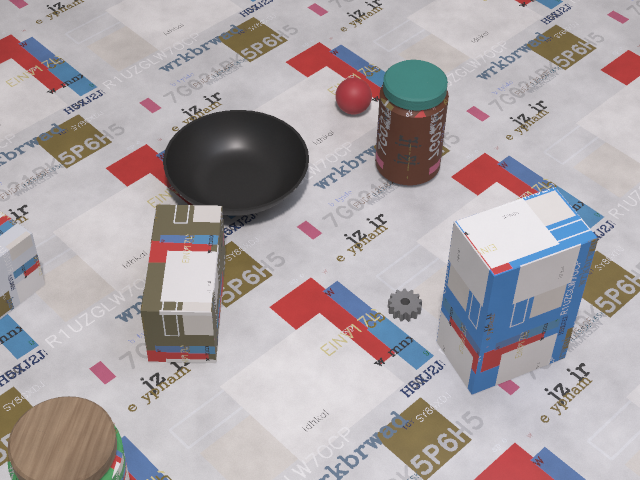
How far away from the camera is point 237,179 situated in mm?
1219

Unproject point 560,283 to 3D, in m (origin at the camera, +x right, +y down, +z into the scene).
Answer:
(0.199, 0.036, 0.979)

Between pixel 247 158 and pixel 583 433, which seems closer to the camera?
pixel 583 433

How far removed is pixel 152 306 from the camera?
1.015 m

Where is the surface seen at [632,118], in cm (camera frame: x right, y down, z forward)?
(34.3, -13.3, 129.7)

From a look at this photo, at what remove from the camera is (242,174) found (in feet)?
4.015

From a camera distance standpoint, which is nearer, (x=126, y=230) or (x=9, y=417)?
(x=9, y=417)

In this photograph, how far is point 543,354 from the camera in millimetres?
1053

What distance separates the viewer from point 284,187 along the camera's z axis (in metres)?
1.201

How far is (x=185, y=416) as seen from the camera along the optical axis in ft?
3.373

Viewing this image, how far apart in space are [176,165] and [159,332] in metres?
0.232

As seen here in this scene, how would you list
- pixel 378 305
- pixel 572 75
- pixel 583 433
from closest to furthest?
pixel 583 433 → pixel 378 305 → pixel 572 75

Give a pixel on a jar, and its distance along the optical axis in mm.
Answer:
(411,122), 1150 mm

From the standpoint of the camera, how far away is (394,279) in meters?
1.136

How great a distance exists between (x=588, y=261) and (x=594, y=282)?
170 millimetres

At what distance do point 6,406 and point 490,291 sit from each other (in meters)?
0.432

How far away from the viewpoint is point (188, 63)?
4.426ft

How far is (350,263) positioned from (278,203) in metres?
0.093
